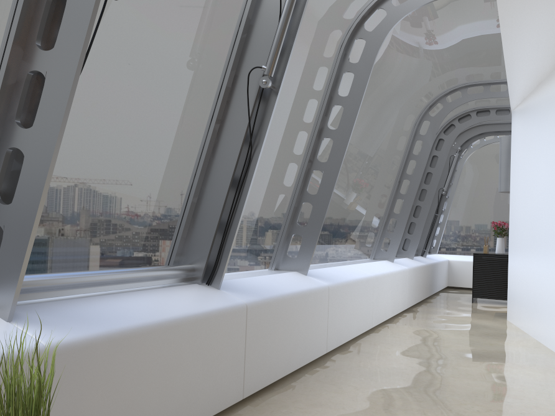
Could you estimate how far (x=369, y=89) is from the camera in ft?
18.9

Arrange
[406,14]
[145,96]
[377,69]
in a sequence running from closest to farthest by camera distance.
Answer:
1. [145,96]
2. [406,14]
3. [377,69]

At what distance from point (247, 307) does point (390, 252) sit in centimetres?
502

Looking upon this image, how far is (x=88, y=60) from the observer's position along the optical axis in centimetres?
240

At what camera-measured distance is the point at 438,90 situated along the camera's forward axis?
24.9 feet

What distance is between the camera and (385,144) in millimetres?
6892

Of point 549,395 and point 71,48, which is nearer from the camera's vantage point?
point 71,48

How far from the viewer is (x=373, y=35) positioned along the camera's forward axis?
470 centimetres

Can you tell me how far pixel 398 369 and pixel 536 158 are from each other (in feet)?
11.1

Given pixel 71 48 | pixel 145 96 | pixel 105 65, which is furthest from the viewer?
pixel 145 96

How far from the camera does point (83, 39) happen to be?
1.94 m

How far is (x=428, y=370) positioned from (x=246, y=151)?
2454 mm

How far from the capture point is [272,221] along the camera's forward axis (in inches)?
182

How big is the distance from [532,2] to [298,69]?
1861 millimetres

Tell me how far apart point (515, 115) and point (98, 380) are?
692cm

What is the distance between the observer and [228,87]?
3.35m

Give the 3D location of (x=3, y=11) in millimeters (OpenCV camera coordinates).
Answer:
(-991, -711, 1987)

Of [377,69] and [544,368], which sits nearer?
[544,368]

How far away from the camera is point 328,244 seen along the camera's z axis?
20.1ft

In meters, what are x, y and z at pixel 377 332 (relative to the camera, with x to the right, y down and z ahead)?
(1.12, 1.39, 6.18)

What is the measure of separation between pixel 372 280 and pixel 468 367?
1622 mm

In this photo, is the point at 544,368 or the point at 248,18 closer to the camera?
the point at 248,18

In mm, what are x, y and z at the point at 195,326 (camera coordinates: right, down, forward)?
(-420, 606, 2823)
